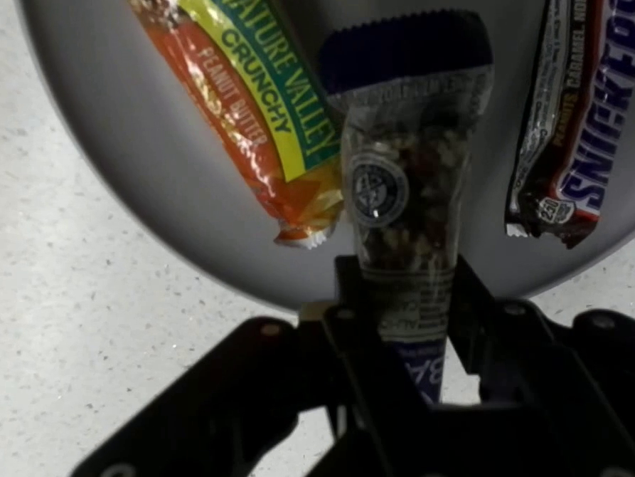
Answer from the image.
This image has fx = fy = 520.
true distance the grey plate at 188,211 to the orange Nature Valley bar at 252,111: 0.052 metres
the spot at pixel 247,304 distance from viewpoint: 0.235 metres
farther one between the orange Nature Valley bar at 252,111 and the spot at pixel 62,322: the spot at pixel 62,322
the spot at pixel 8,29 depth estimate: 0.173 metres
